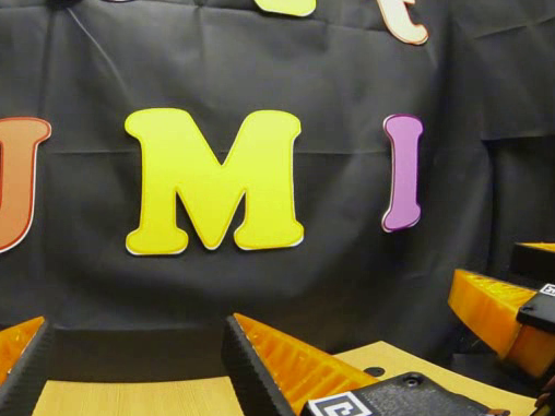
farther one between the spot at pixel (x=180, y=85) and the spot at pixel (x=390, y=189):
The spot at pixel (x=390, y=189)
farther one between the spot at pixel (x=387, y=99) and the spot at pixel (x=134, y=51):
The spot at pixel (x=387, y=99)
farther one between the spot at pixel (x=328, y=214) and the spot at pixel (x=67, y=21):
The spot at pixel (x=328, y=214)
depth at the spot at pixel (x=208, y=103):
0.543m
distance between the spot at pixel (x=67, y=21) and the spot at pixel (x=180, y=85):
0.239m
